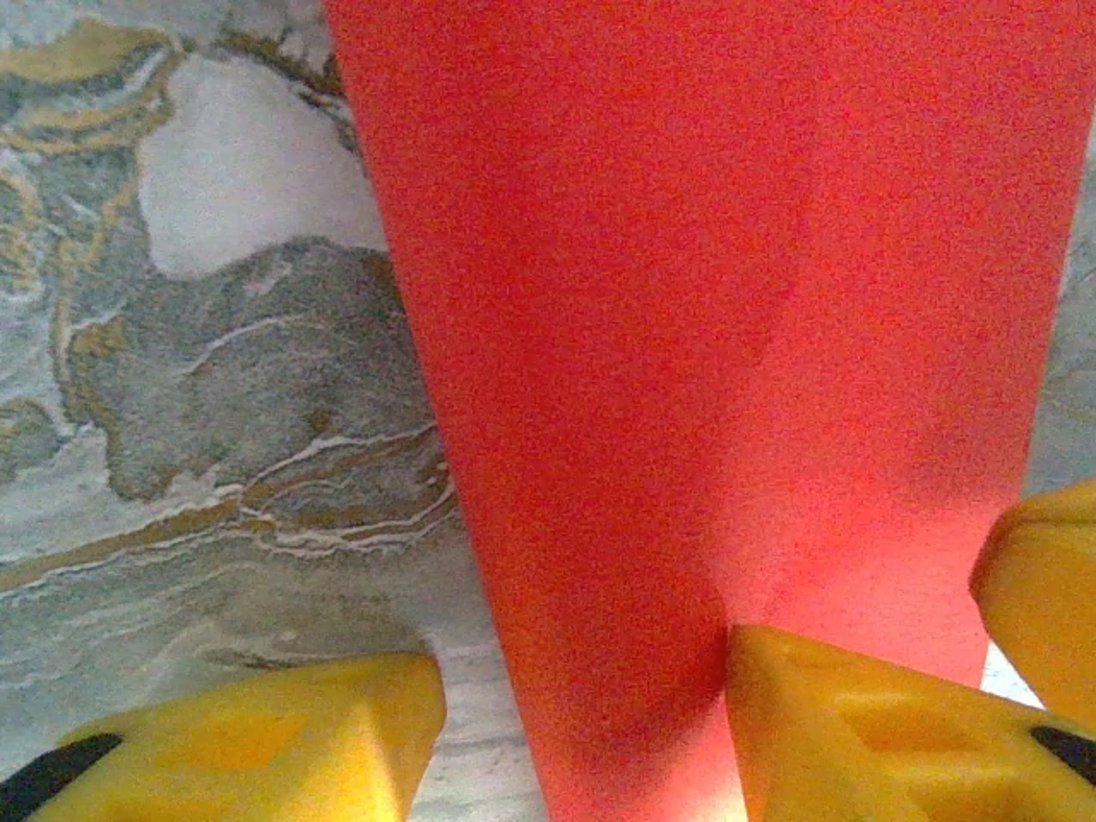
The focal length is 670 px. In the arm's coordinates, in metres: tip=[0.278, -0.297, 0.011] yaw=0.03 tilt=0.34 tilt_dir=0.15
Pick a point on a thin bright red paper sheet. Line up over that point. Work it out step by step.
Thin bright red paper sheet: pixel (685, 345)
Where the gripper would land: (565, 664)
Error right in the image ≈ 0.013 m
Error up in the image ≈ 0.046 m
Image right, in the arm's axes = (cos(yaw), sin(yaw)) = (cos(0.03), sin(0.03)) = (1.000, 0.030)
Image up, in the arm's axes = (-sin(yaw), cos(yaw)) = (-0.030, 1.000)
Move = error right × image right + error up × image up = 0.013 × (1.000, 0.030) + 0.046 × (-0.030, 1.000) = (0.012, 0.046) m
Goal = tip + move = (0.278, -0.297) + (0.012, 0.046) = (0.290, -0.251) m
Distance to move = √(0.012² + 0.046²) = 0.048 m
Lined up to begin with (within 0.02 m)? 0.048 ≥ 0.02, so no
